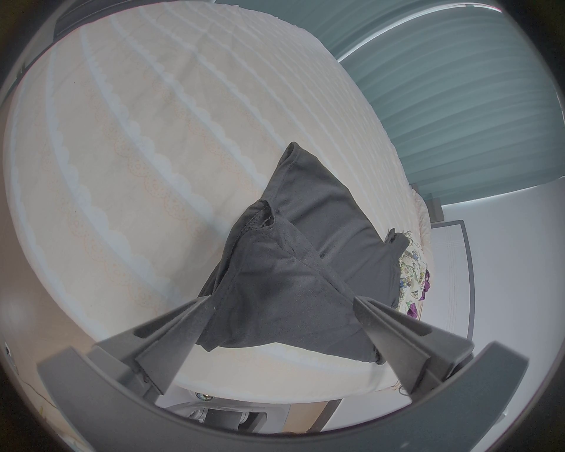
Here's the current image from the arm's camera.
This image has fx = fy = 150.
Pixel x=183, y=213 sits 5.0 in from the camera.
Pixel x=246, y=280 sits 5.8 in from the camera.
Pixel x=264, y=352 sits 5.8 in from the camera.
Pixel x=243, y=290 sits 5.6 in from the camera.
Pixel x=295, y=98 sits 10.2 in from the camera.
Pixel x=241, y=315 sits 5.3 in from the camera.
